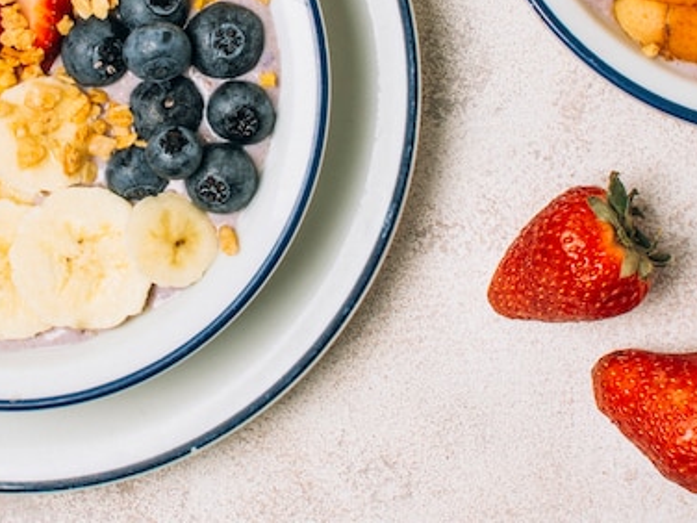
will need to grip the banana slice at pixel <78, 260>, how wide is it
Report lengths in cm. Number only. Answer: 3.4
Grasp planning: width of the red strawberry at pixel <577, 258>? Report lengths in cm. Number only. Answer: 3.0
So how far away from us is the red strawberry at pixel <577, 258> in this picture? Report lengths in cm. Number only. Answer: 41.9
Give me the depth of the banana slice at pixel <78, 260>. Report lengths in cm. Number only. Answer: 42.8
